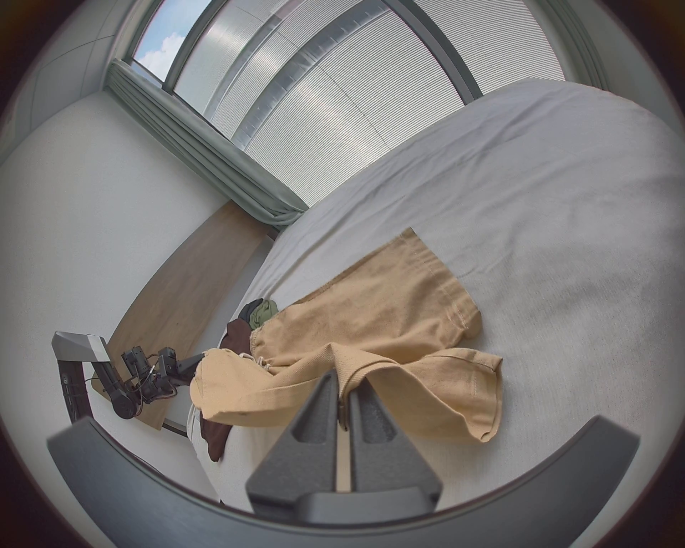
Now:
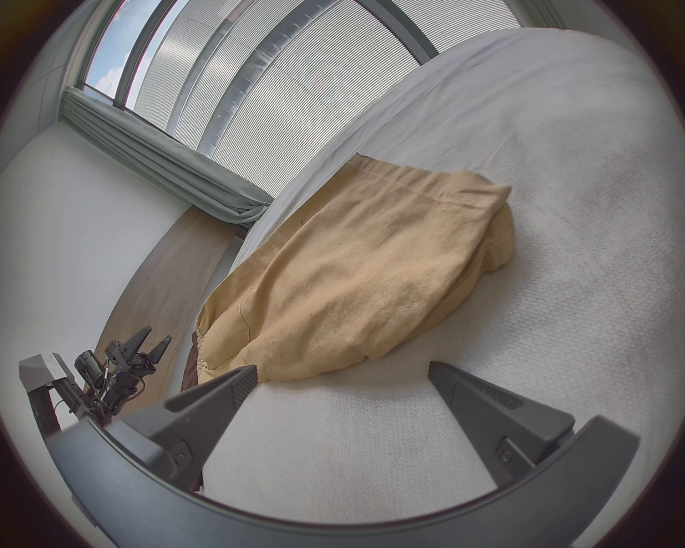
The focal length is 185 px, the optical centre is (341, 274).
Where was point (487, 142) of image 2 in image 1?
[493, 251]
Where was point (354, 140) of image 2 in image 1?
[396, 181]
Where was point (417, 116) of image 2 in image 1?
[454, 190]
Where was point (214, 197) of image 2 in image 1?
[253, 197]
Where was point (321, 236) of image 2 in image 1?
[370, 283]
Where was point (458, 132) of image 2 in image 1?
[479, 231]
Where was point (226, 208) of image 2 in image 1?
[263, 209]
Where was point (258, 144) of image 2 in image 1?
[301, 154]
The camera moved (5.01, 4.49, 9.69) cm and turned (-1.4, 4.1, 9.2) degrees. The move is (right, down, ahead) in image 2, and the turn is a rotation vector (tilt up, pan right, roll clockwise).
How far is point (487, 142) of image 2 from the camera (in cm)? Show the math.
Same point in image 1: (493, 251)
Lens distortion: too large to triangulate
Depth ≈ 10.5 cm
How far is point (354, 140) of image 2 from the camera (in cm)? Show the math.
Same point in image 1: (396, 181)
Lens distortion: too large to triangulate
Depth ≈ 42.6 cm
